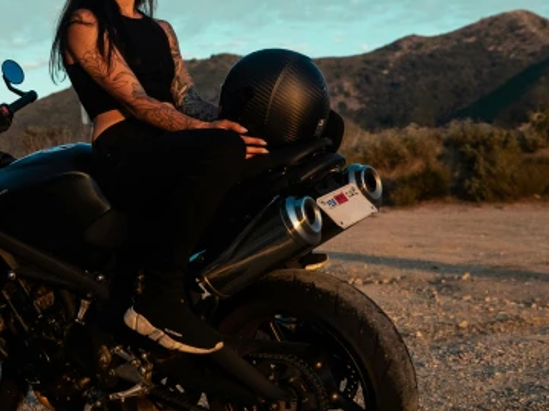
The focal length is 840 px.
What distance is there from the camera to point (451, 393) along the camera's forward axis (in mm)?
4465

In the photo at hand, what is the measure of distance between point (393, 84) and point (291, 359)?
59953 mm

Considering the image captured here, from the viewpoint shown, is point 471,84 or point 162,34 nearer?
point 162,34

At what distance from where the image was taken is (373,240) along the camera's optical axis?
1161 centimetres

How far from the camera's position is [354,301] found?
2.98m

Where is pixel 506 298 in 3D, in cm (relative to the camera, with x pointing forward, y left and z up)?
(698, -185, -75)

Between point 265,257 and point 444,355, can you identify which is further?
point 444,355

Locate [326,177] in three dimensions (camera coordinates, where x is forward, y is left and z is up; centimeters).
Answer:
(303, -18, 10)

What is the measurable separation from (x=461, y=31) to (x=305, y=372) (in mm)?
73040

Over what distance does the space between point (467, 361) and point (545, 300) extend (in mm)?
2105

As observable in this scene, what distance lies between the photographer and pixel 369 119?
56304 millimetres

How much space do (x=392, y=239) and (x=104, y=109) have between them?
8.64 meters

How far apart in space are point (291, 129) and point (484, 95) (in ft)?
187

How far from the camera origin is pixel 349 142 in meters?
22.1

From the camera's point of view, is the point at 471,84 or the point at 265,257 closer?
the point at 265,257

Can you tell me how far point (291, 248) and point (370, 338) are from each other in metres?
0.41

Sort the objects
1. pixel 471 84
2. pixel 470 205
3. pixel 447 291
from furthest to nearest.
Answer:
pixel 471 84 → pixel 470 205 → pixel 447 291

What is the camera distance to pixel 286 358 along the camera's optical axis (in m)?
3.06

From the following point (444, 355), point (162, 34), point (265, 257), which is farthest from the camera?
point (444, 355)

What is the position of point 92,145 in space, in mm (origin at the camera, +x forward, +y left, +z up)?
(3377, 748, 245)

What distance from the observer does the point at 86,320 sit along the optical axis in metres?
3.28

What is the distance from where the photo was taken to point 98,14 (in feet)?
11.3

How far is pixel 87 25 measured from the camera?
339cm
